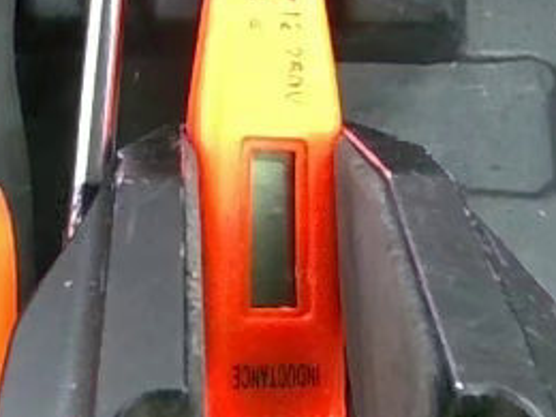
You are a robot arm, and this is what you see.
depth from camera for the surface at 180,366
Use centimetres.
That's 6.3 centimetres.
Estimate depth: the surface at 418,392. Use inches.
It's 2.6 inches away.
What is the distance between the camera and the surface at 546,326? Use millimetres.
It's roughly 70 millimetres from the lens.
